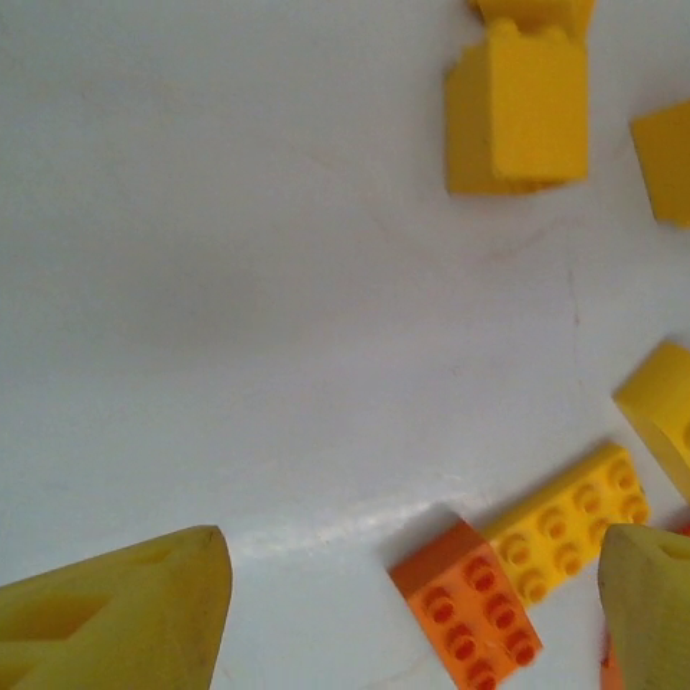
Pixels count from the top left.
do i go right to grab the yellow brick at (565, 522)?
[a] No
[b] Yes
b

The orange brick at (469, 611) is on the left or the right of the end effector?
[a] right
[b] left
a

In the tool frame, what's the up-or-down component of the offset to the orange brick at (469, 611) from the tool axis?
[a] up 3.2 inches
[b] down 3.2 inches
b

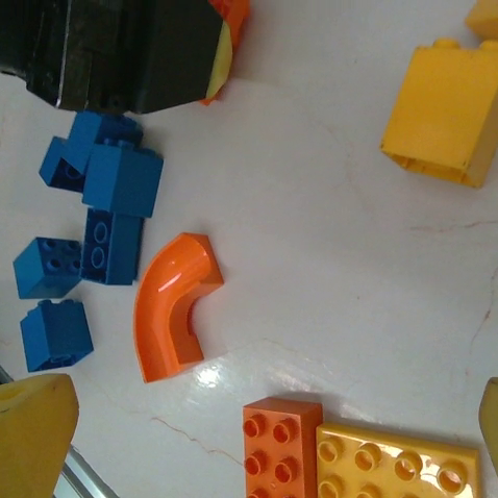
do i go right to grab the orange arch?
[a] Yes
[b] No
b

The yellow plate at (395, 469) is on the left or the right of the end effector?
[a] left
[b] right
b

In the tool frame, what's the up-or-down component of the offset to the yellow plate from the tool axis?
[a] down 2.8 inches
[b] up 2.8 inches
a

